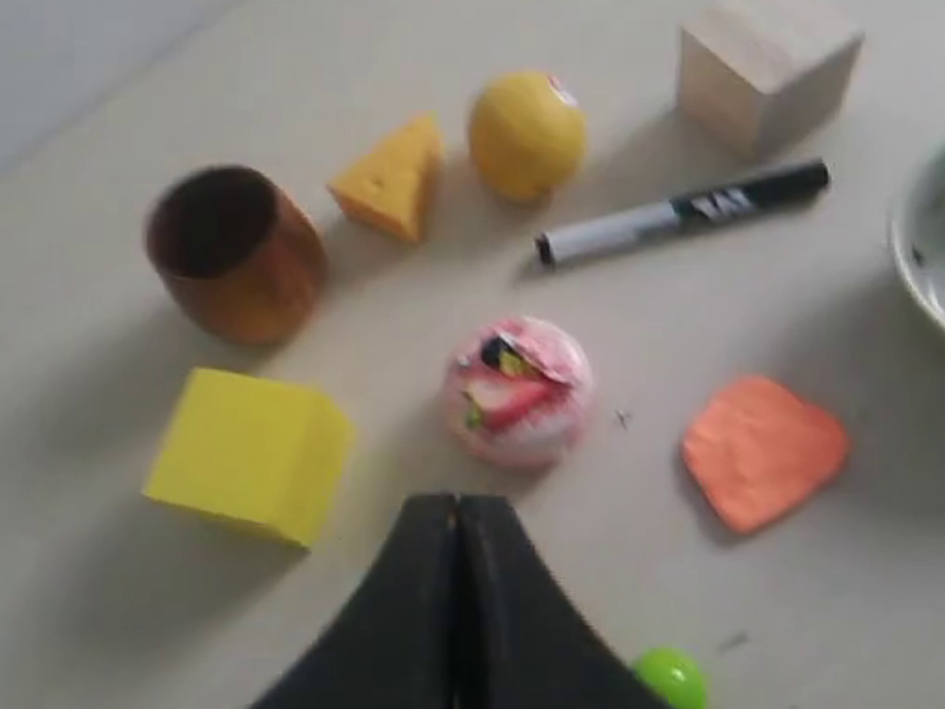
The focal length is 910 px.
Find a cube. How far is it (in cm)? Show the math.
Location: (251, 453)
Edge pixels: (171, 424), (338, 476)
Size in pixels = √((338 - 171)² + (476 - 424)²) = 175 px
Actual size ≈ 8.0 cm
Distance = focal length · actual size / size in pixels = 910 · 8.0 / 175 = 41.6 cm
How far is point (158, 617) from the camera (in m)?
0.429
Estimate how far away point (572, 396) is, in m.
0.395
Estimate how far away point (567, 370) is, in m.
0.397
